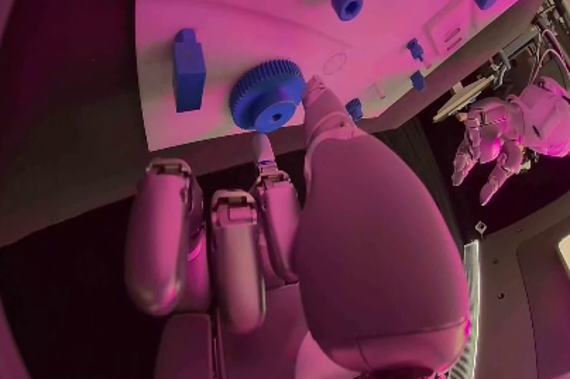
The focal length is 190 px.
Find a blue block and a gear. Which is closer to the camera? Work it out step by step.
Blue block: pixel (189, 69), depth ≈ 6.0 cm
Gear: pixel (267, 95), depth ≈ 11.9 cm
Comparison: 6.0 < 11.9
Answer: blue block
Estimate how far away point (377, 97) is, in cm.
28.5
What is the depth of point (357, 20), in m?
0.11
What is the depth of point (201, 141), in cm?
15.3
